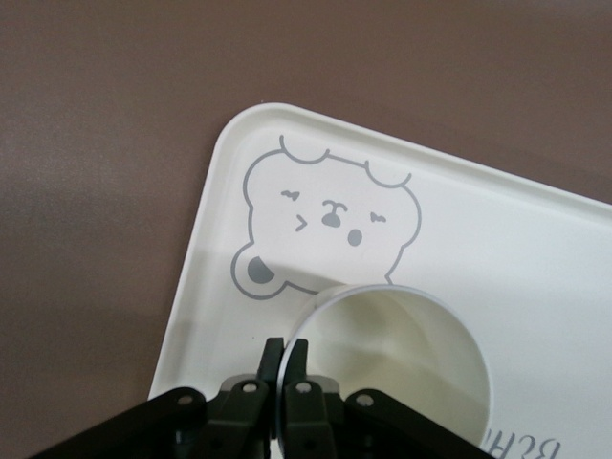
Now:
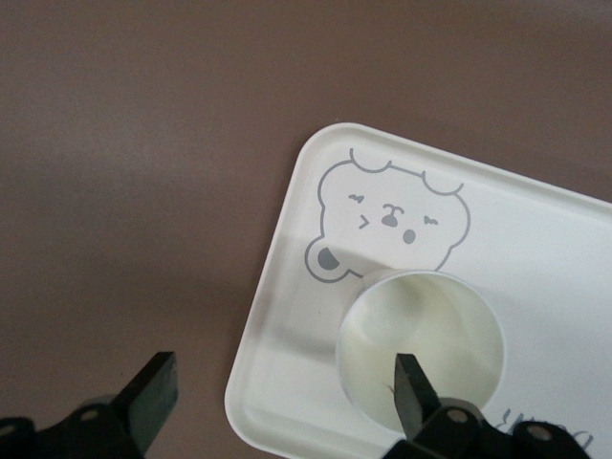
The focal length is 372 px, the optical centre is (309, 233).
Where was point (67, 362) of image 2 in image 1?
out of view
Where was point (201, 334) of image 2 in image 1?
[98, 380]
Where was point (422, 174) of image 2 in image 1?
[365, 164]
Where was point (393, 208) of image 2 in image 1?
[334, 205]
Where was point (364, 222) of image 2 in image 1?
[302, 223]
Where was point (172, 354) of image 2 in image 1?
on the gripper
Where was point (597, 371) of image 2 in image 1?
[560, 372]
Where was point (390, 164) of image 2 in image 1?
[328, 154]
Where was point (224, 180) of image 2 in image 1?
[121, 178]
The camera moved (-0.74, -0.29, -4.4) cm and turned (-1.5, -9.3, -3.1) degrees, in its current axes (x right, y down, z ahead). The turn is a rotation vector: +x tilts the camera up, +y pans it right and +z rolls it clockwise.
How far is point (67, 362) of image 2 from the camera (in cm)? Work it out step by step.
In image 1: out of view, so can't triangulate
Depth ≈ 25.7 cm
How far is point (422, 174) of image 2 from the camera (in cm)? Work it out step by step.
In image 1: (365, 164)
Lens distortion: small
Without the rotation = (365, 164) rotated by (1.5, 9.3, 3.1) degrees = (433, 156)
Shift in y = 156 - 174 = -18 px
Pixels from centre = 156 - 233 = -77 px
Depth = (focal length * move down - pixels from centre * move ahead) / shift = (372 * (-0.29) - (-77) * (-4.4)) / (-18) = (-107.88 - 338.8) / (-18) = -446.68 / (-18) = 24.8 cm
